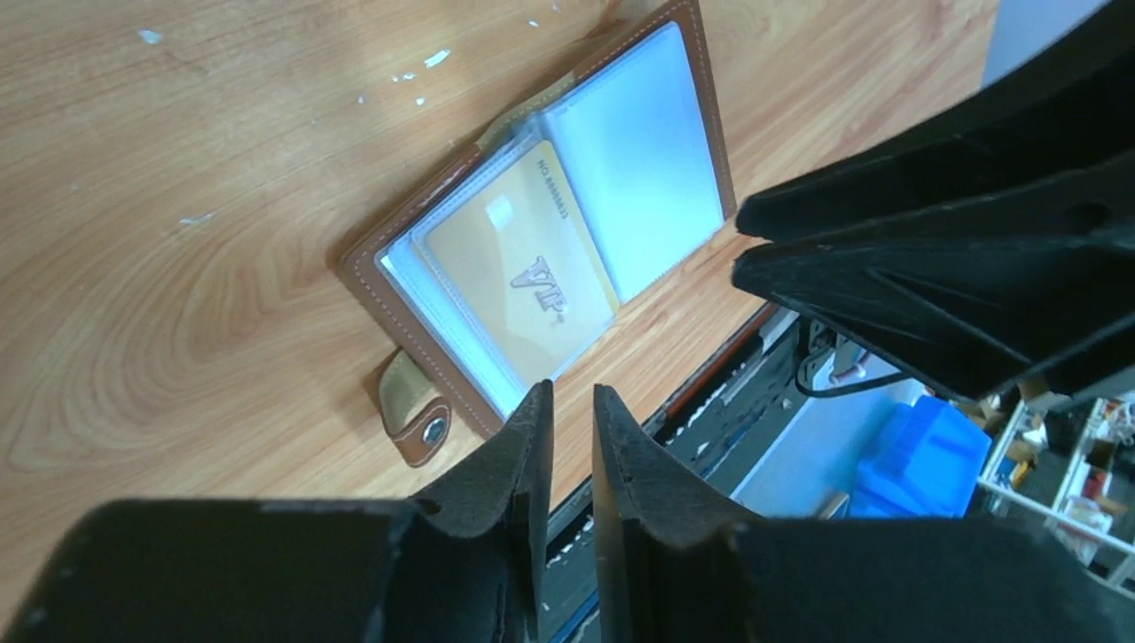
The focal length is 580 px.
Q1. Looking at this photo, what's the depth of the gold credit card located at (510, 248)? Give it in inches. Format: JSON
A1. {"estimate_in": 7.8}

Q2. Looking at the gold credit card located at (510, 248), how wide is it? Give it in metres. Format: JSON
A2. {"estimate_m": 0.054}

